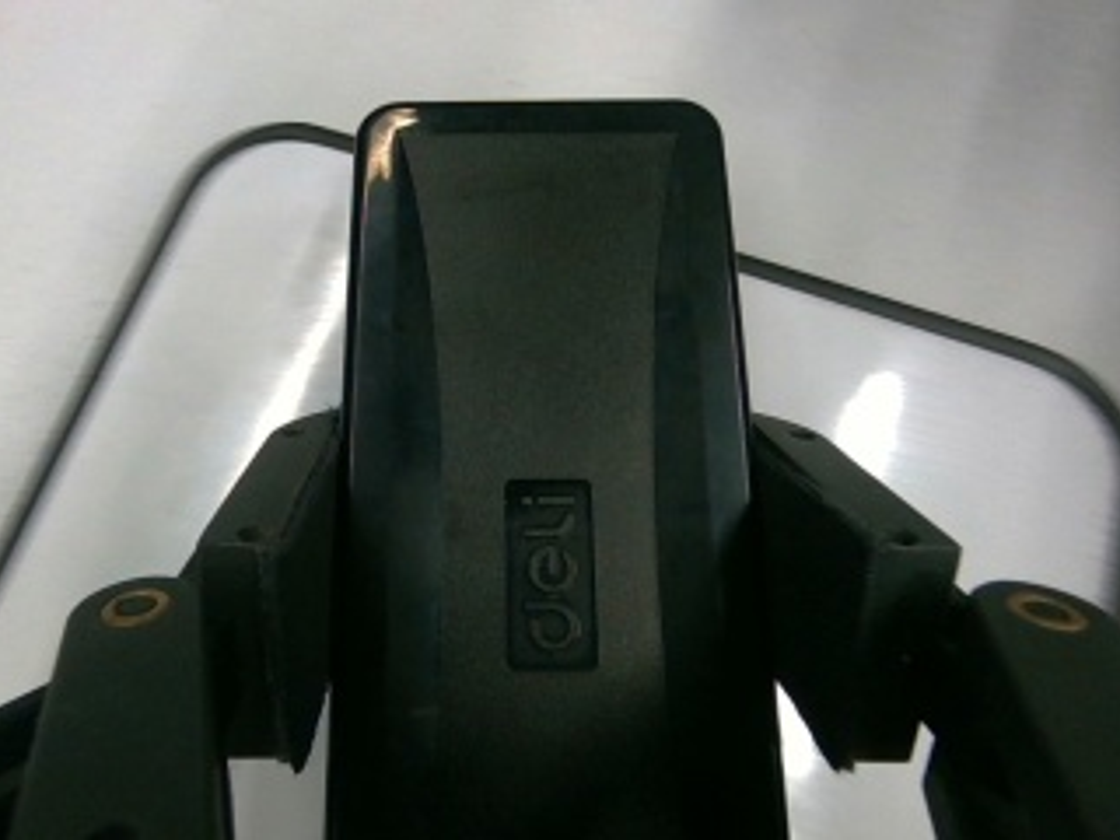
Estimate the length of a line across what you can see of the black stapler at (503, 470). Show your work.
Physical size ≈ 4.2 cm
Opposite edges: (351, 470), (747, 470)
Size in the image = 747 - 351 = 396 px
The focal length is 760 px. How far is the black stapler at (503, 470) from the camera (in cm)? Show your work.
Distance = focal length × physical size / size in the image = 760 × 4.2 / 396 = 8.1 cm
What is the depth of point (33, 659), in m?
0.119
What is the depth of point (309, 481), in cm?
7.7
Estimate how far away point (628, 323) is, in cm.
8.5
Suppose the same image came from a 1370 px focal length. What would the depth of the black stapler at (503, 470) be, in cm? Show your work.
Distance = focal length × physical size / size in the image = 1370 × 4.2 / 396 = 14.5 cm
